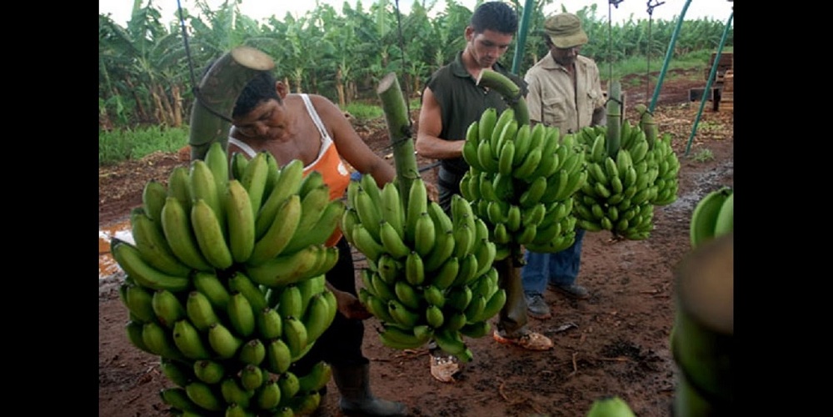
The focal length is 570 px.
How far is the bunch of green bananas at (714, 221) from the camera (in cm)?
59.0
